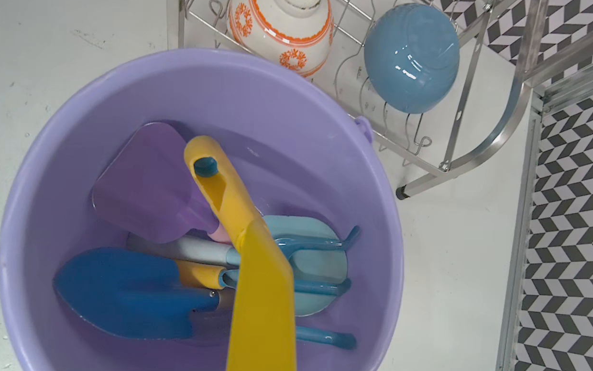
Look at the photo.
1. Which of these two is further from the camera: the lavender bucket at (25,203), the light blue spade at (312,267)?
The light blue spade, it's more distant.
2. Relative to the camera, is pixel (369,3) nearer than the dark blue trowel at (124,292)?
No
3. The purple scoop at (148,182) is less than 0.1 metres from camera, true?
No
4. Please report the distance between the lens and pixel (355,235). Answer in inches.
Looks like 9.1 inches.
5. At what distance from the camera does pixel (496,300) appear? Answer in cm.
Looks like 46.1 centimetres.
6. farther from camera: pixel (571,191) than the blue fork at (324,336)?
Yes
